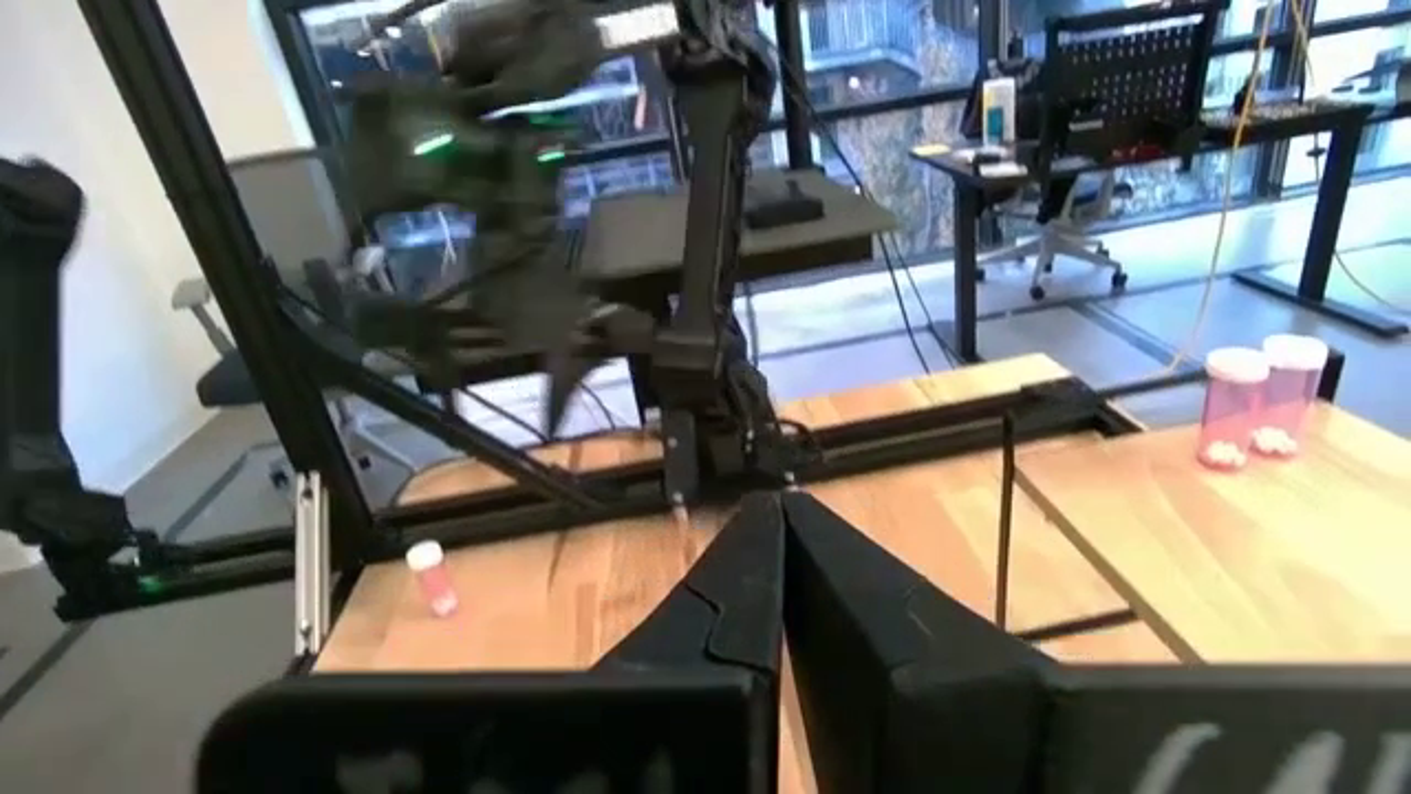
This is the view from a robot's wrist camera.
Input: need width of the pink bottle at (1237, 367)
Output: Approximately 29 millimetres.
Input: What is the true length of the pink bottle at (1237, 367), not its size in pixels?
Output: Approximately 68 millimetres.
